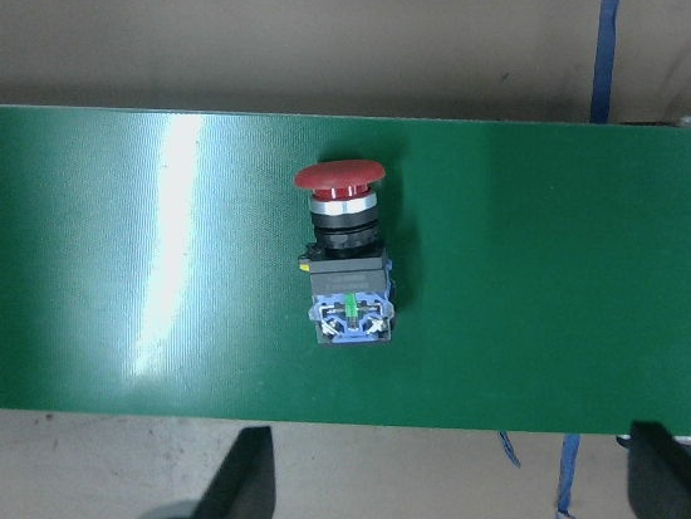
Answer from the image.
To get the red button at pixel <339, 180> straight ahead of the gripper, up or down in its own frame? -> up
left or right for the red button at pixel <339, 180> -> left
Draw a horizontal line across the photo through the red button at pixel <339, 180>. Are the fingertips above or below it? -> below
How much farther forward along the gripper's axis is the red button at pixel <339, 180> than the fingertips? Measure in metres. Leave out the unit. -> 0.091
